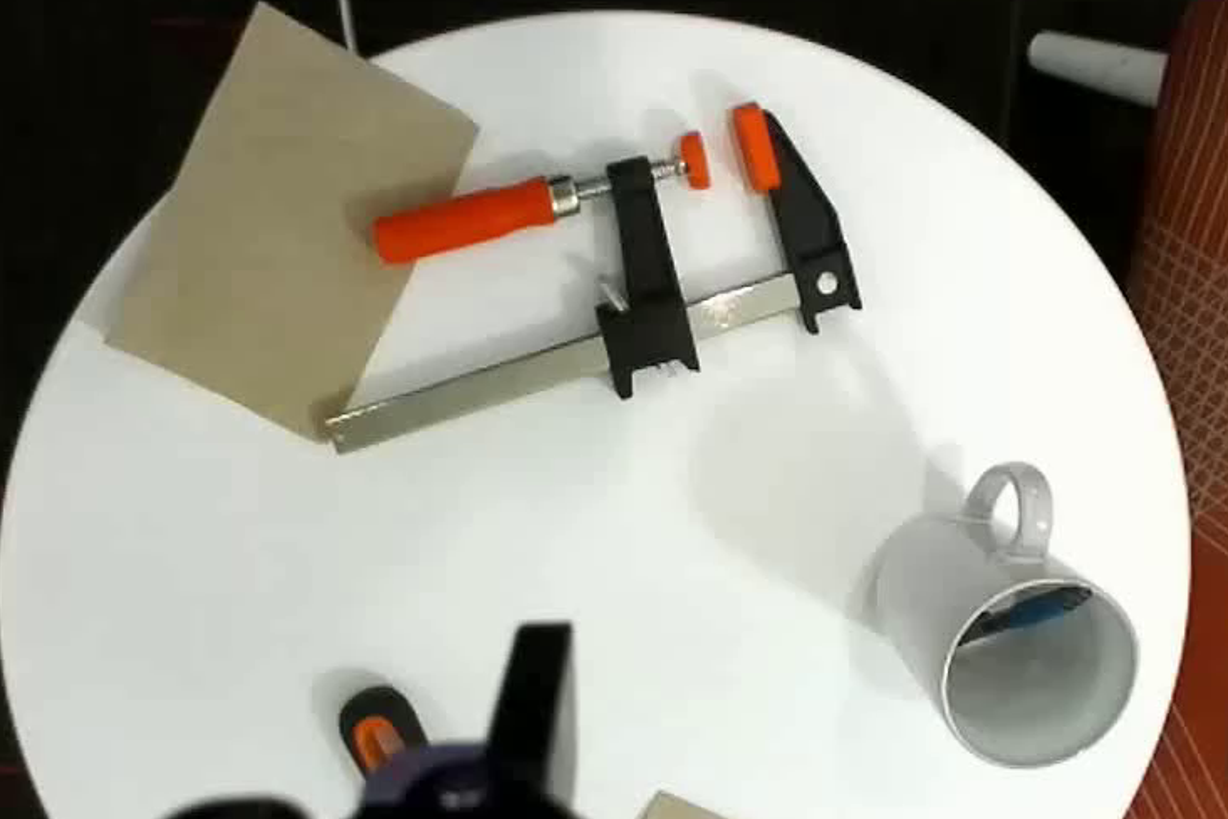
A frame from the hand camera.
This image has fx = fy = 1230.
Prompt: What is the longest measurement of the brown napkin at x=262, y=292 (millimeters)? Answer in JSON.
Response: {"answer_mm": 162}

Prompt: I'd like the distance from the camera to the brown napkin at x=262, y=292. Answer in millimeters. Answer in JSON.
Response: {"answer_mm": 556}

